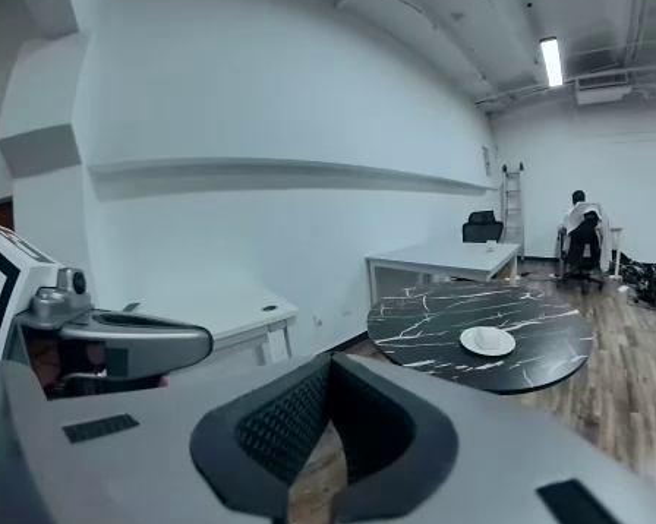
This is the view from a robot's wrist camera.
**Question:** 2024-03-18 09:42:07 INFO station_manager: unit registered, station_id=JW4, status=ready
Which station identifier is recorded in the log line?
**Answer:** The recorded station identifier is JW4.

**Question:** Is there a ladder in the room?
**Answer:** Yes, there is a ladder in the room.

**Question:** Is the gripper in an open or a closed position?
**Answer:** It is open.

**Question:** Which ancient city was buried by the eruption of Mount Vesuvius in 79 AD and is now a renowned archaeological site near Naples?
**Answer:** The city was Pompeii.

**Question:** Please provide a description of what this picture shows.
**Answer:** The picture shows a white-walled room with a wooden floor, seen from a robot's gripper, with a round black marbled table holding a white plate, pale desks, and a person seated in the background.

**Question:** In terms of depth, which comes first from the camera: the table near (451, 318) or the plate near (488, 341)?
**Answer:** plate

